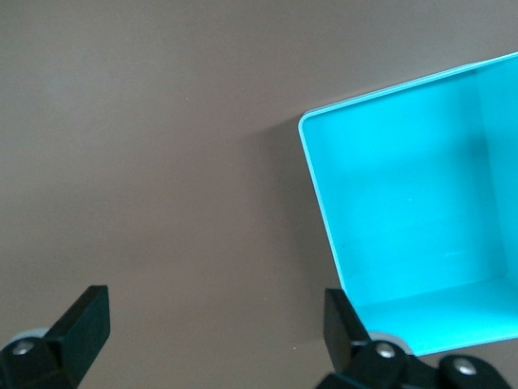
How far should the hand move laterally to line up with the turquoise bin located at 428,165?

Compared with the fingertips, the turquoise bin located at 428,165 sits off to the side by 25.6cm to the right.

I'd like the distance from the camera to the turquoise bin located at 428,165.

The range from the camera to the turquoise bin located at 428,165 is 48.2cm.

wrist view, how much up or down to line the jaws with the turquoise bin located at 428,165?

The tool-frame vertical offset from the gripper line to the turquoise bin located at 428,165 comes out to 1.9cm up.

